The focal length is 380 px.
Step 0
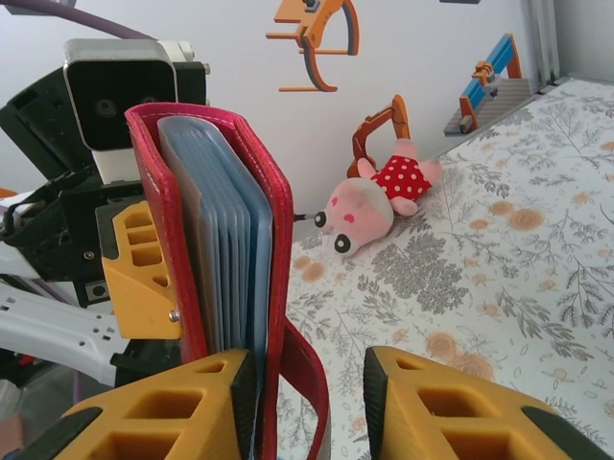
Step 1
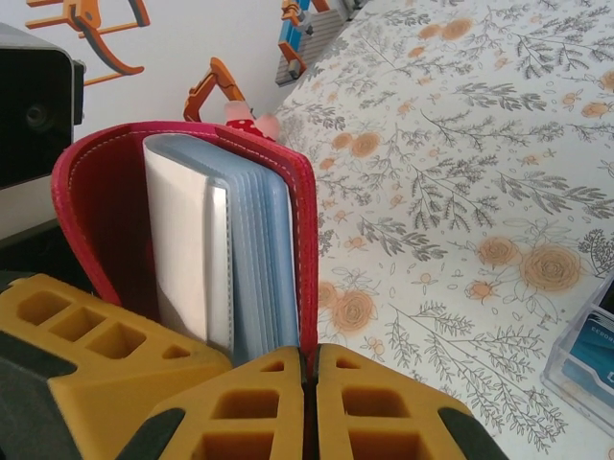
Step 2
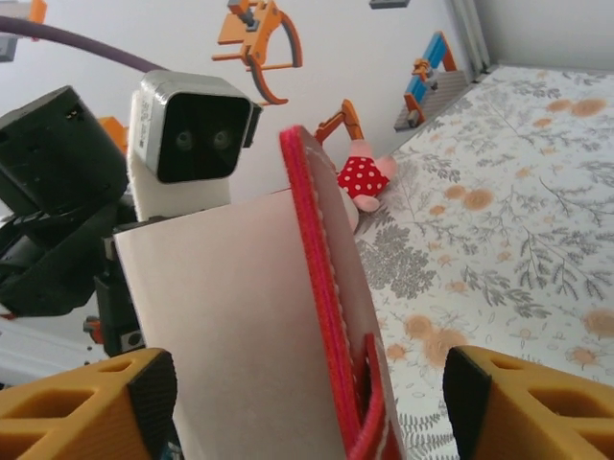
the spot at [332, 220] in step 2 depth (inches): 3.0
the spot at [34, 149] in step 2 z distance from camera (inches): 7.5
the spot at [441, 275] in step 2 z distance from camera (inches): 18.4
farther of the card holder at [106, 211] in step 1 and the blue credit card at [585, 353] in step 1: blue credit card
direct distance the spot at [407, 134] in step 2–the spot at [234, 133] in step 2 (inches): 27.5
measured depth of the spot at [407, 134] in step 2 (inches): 31.8
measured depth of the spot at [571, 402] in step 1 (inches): 9.7
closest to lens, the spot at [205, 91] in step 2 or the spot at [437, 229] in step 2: spot at [205, 91] in step 2
